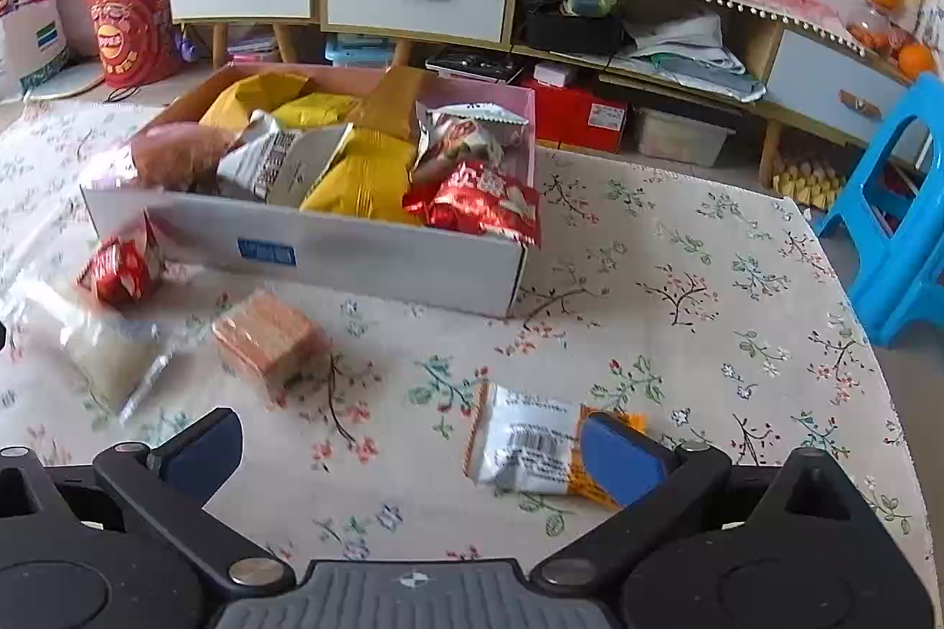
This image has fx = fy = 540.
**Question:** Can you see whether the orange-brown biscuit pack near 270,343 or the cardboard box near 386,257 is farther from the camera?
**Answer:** The more distant is the cardboard box.

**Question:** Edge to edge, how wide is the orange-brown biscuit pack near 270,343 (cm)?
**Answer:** My estimate is 4.9 cm.

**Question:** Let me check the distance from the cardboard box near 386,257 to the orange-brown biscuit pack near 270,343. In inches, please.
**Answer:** Roughly 2.7 in.

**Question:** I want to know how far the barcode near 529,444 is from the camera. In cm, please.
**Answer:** 20.0 cm from the camera.

